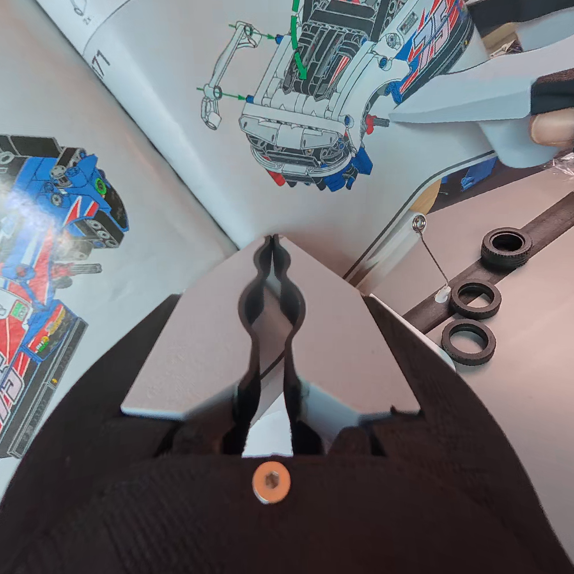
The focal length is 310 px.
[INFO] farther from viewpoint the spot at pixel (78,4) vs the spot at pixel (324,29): the spot at pixel (324,29)
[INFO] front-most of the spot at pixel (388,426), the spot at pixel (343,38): the spot at pixel (388,426)
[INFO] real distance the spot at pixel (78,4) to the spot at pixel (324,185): 12cm
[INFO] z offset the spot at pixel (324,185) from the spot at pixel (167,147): 3cm
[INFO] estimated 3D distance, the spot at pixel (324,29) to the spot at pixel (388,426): 16cm
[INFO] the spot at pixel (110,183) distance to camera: 12cm
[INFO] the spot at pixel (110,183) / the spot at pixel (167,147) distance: 3cm
